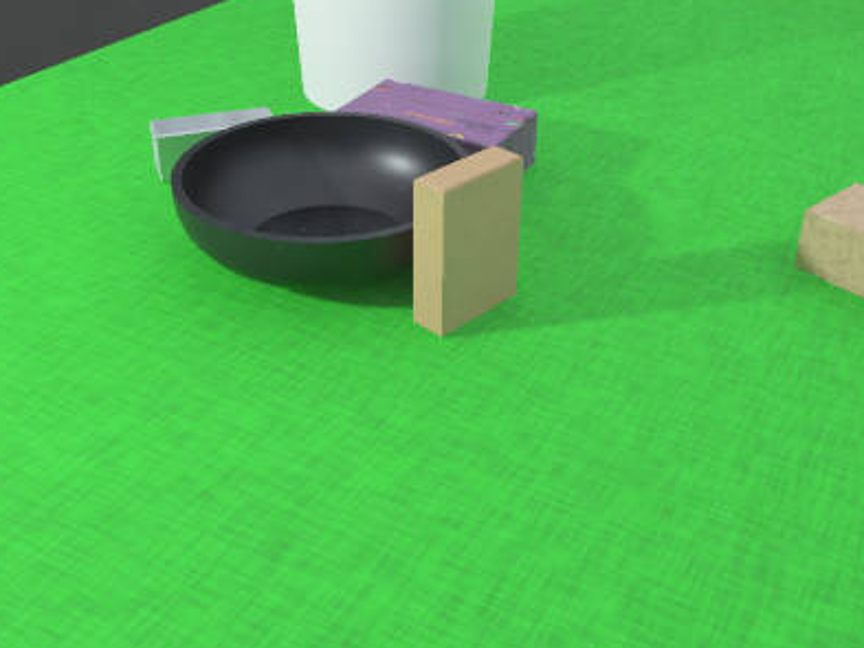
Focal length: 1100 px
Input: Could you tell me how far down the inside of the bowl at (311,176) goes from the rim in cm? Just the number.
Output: 3
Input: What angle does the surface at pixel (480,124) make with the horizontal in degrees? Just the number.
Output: 0
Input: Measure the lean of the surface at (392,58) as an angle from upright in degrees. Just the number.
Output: 3
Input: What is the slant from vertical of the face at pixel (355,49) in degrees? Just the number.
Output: 3
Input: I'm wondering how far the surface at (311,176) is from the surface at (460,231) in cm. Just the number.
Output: 13
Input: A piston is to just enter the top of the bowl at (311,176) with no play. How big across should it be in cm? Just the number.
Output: 11
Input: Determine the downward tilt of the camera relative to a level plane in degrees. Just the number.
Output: 34
